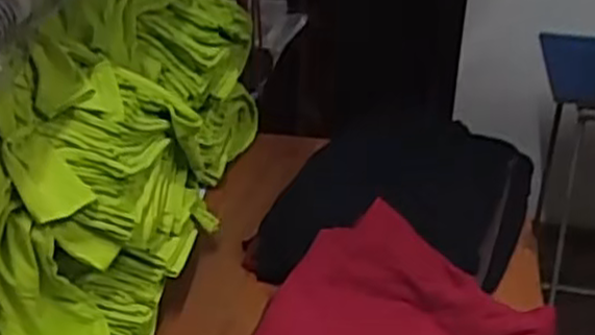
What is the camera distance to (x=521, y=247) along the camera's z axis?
54.43 inches

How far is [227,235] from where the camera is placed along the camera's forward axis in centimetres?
128.8

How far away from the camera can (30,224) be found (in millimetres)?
922

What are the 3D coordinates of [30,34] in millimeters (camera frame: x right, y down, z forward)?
(-342, -168, 1041)

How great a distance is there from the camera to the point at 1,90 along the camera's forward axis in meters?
0.974

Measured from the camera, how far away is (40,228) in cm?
92.4

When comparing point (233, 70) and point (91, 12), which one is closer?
point (91, 12)

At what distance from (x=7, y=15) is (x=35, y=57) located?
0.280 ft

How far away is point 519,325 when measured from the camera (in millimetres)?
1028

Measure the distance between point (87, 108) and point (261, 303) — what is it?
38.0cm

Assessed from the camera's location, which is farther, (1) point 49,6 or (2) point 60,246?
(1) point 49,6

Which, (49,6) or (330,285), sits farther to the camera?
(49,6)

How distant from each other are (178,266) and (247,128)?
0.549 metres

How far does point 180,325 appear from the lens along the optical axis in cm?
109.1

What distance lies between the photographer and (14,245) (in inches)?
36.40

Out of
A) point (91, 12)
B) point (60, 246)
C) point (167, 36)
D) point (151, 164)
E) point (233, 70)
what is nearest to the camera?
point (60, 246)

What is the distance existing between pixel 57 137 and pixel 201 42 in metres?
0.376

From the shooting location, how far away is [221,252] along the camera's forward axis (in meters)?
1.272

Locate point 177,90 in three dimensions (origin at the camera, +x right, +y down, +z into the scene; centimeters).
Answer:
(-19.1, -12.2, 129.3)

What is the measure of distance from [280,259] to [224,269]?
88mm

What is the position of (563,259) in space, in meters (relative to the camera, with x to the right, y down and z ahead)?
(0.768, 0.266, 2.316)

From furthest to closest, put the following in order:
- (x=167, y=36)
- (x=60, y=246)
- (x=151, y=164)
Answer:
1. (x=167, y=36)
2. (x=151, y=164)
3. (x=60, y=246)

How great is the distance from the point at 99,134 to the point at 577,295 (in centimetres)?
170.9
